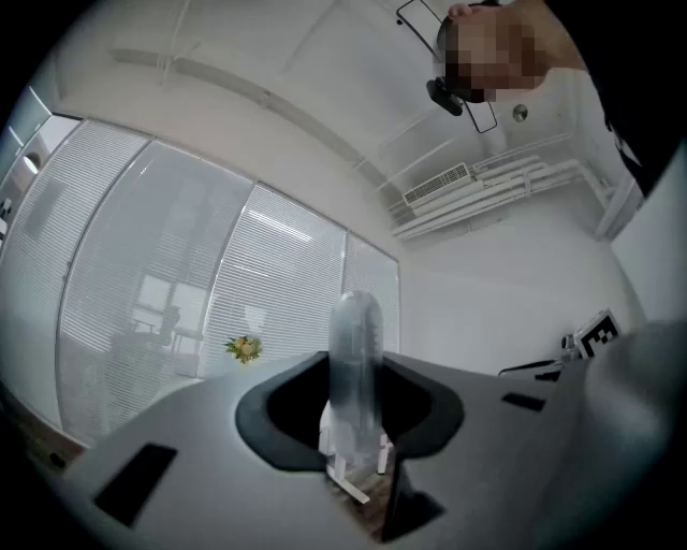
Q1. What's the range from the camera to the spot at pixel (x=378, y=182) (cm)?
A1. around 226cm

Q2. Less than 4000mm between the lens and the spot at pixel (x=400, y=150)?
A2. yes

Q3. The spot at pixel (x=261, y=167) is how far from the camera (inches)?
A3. around 47in

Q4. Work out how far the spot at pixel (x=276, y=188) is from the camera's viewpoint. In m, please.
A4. around 1.26m

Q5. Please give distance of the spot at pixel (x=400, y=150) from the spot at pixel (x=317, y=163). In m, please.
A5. around 1.03m

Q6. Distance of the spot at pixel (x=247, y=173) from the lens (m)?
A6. around 1.10m

